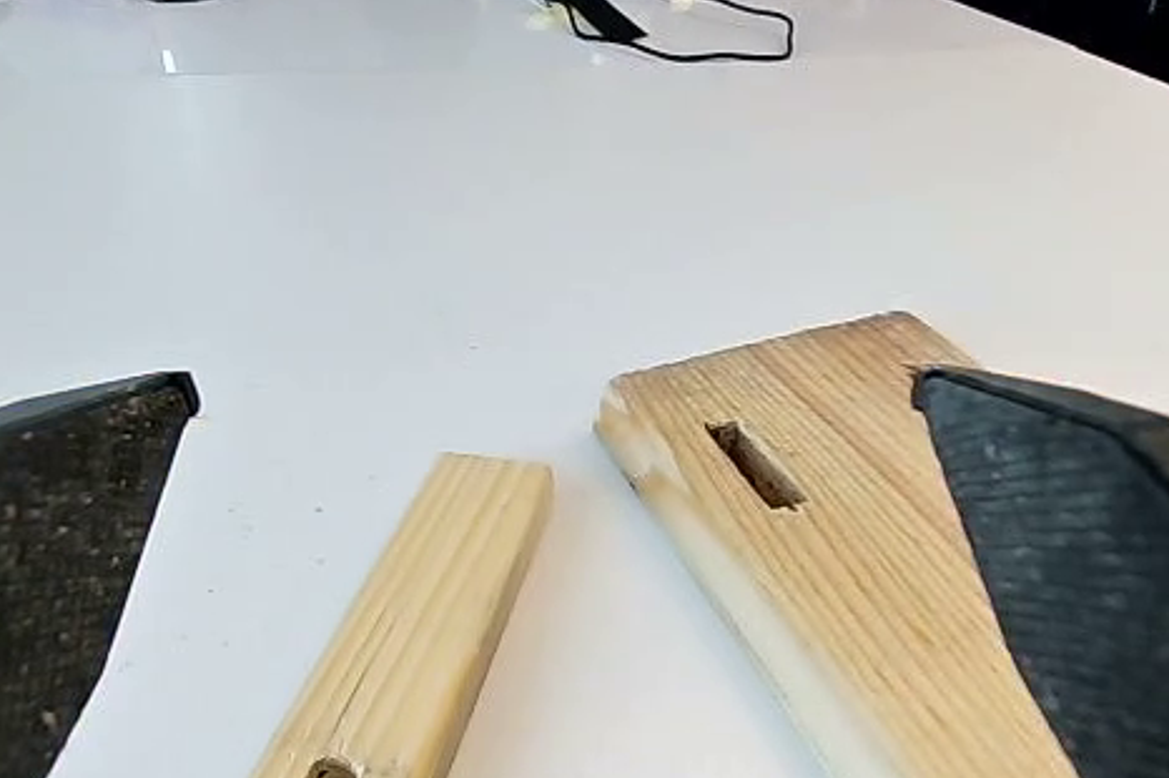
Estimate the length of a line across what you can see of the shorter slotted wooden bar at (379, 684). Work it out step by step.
Actual span: about 3.6 cm
Edge pixels: (325, 654), (462, 731)
Apparent span = sqrt((462 - 325)^2 + (731 - 654)^2) = 157 px
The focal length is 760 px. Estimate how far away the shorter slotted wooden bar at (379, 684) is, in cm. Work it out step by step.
Distance = focal length * actual span / apparent span = 760 * 3.6 / 157 = 17.4 cm
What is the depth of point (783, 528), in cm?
20.5
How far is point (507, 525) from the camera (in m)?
0.206
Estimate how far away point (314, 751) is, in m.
0.156
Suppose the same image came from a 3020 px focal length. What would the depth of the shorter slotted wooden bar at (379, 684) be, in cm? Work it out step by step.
Distance = focal length * actual span / apparent span = 3020 * 3.6 / 157 = 69.2 cm
